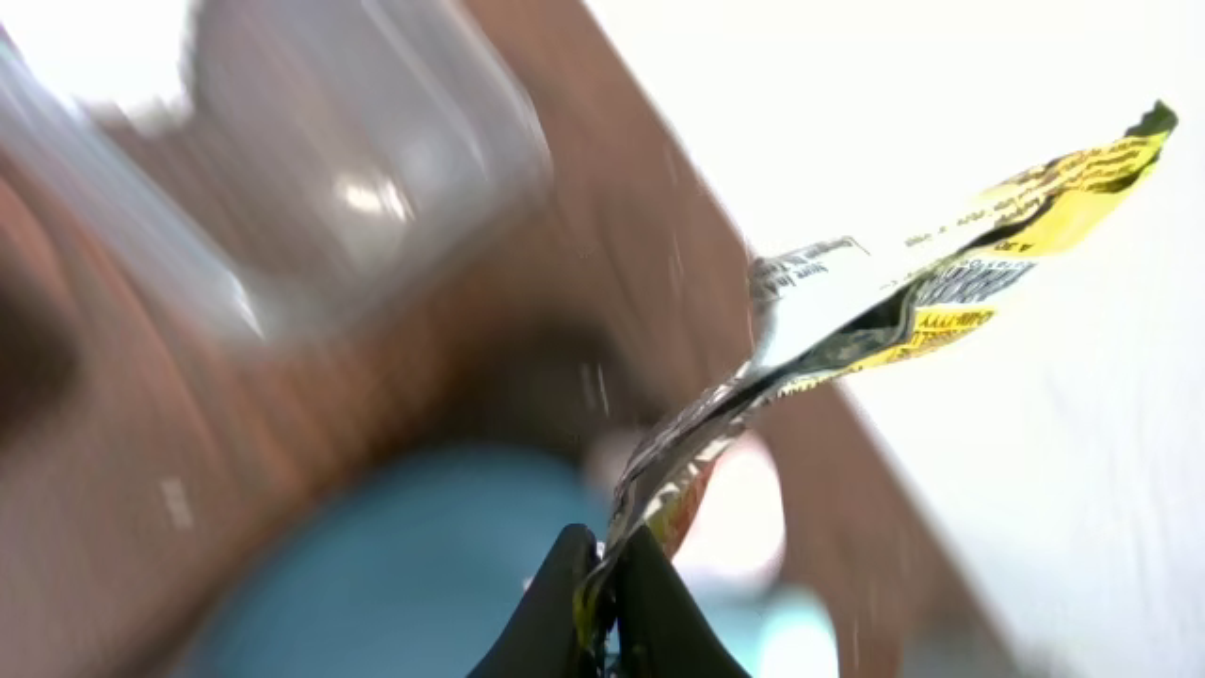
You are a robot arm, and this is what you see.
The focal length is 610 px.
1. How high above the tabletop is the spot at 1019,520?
66 millimetres
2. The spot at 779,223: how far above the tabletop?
29 millimetres
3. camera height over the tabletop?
275 millimetres
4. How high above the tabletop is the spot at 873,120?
118 millimetres
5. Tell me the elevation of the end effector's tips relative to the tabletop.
194 millimetres
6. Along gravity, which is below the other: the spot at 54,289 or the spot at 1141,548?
the spot at 54,289
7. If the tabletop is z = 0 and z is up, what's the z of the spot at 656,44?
27 millimetres
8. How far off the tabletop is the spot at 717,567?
82 millimetres
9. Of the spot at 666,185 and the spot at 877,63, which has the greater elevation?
the spot at 877,63
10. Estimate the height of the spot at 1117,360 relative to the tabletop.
172 millimetres
